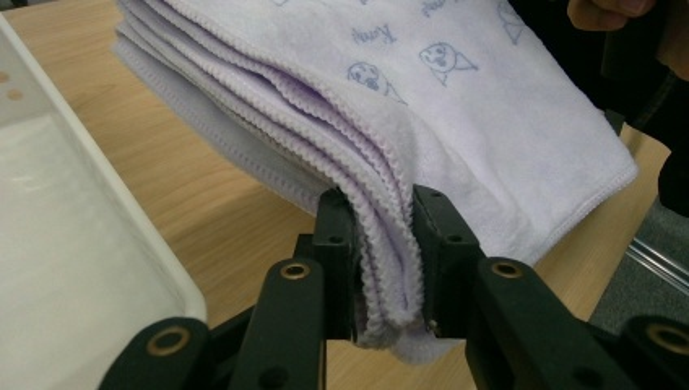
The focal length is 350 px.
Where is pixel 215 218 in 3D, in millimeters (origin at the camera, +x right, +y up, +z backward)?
(-92, -17, -251)

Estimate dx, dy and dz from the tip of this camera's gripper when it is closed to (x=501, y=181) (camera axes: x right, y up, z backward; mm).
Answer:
(52, 13, -25)

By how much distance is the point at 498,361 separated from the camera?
6.7 centimetres

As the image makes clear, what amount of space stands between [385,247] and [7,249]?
25.9 centimetres

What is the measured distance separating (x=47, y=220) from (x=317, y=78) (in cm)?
24.4

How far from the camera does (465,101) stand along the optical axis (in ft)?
0.524

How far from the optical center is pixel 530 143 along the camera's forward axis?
16.2 centimetres

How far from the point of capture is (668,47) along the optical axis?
0.638 ft

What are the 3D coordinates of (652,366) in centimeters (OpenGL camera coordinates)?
(4.6, -2.6, -5.3)

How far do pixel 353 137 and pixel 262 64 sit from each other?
3.1cm

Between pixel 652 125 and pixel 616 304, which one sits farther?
pixel 616 304

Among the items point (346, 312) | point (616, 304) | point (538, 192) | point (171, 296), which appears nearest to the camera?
point (346, 312)

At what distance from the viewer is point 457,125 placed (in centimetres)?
14.8

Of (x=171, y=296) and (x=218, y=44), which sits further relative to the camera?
(x=171, y=296)

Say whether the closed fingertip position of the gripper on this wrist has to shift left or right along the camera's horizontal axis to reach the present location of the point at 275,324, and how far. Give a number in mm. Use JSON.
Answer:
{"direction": "left", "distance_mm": 21}

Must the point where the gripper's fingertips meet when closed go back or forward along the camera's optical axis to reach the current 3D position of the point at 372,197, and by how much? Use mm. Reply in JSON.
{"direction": "back", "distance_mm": 25}

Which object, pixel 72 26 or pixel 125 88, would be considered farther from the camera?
pixel 72 26

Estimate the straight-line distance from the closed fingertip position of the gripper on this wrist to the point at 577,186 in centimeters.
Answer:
10.5

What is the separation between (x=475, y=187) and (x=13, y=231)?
282 millimetres

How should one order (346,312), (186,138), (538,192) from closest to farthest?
1. (346,312)
2. (538,192)
3. (186,138)

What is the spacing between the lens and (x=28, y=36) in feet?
1.180

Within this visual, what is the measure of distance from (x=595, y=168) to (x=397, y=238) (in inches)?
5.15

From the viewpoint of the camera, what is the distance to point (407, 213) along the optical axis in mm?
93

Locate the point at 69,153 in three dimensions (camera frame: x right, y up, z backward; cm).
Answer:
(-21.3, 3.2, -27.0)

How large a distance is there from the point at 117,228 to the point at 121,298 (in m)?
0.051

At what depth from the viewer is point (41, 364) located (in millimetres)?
184

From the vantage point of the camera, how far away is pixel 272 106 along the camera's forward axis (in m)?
0.088
